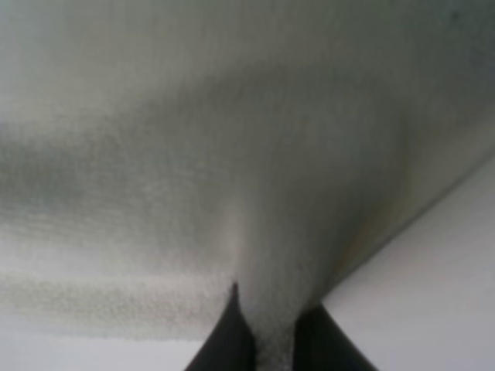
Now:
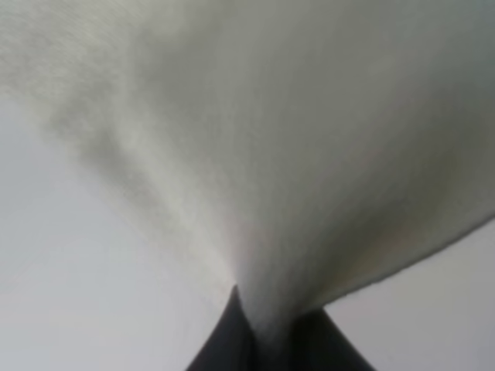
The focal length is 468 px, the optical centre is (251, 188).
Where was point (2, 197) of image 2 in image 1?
out of view
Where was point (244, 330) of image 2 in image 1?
on the gripper
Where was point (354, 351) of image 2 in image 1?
on the gripper
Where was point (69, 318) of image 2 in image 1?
out of view
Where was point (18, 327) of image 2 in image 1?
out of view
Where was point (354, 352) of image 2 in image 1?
on the gripper
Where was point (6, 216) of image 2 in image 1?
out of view
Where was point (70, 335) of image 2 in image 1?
out of view
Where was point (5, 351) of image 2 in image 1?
out of view
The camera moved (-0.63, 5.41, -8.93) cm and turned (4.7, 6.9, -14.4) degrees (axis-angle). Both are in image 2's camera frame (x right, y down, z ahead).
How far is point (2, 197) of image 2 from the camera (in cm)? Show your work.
In image 1: out of view, so can't triangulate
Depth by eye ≈ 22.4 cm
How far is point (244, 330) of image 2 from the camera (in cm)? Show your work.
In image 1: it moves with the camera, so can't triangulate
Depth by eye ≈ 9.5 cm
